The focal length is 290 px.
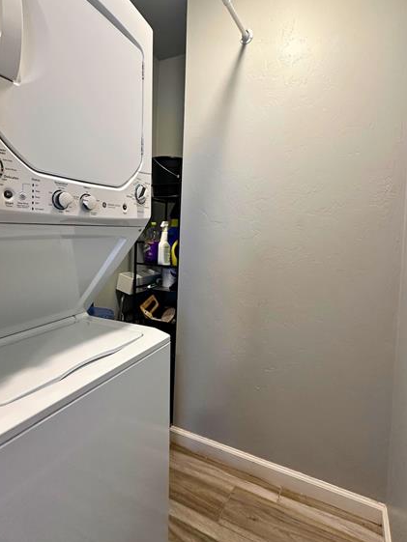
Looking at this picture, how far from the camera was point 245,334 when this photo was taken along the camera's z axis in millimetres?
1835

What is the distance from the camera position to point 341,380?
161cm

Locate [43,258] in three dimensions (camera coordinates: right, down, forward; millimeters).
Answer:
(-538, -49, 992)

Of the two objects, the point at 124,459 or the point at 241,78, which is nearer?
the point at 124,459

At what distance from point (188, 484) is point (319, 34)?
2601 mm

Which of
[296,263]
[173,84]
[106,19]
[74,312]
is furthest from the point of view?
[173,84]

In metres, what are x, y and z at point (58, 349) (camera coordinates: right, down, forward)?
(-0.50, 0.26, 1.06)

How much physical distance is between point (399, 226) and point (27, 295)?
1645 mm

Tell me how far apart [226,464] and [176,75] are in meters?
2.95

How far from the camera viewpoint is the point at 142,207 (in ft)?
4.00

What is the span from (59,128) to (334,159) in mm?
1302

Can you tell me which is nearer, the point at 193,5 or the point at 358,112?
the point at 358,112

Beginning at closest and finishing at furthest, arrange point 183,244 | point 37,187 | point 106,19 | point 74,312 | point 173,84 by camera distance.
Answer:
1. point 37,187
2. point 106,19
3. point 74,312
4. point 183,244
5. point 173,84

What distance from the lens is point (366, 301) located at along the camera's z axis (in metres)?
1.51

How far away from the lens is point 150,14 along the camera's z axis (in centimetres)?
196

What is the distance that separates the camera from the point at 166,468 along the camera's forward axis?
1.30m

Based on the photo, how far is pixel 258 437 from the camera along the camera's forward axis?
1870mm

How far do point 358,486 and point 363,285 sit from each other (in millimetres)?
1059

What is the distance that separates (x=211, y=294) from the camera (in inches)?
75.6

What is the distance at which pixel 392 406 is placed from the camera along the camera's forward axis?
1499 mm

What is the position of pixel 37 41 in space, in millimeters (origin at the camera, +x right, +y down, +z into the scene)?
(-450, -626, 746)

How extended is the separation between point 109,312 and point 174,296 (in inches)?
20.1

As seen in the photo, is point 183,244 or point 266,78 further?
point 183,244
